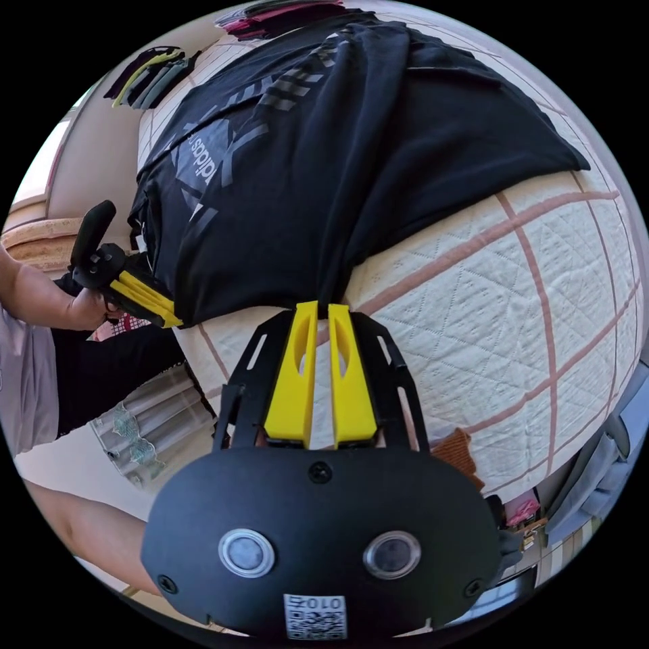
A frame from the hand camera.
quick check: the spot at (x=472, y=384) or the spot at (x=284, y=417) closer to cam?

the spot at (x=284, y=417)

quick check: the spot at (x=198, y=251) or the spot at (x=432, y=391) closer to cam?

the spot at (x=432, y=391)

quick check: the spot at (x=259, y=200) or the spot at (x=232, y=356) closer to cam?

the spot at (x=259, y=200)

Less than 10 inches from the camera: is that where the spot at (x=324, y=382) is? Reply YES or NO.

YES

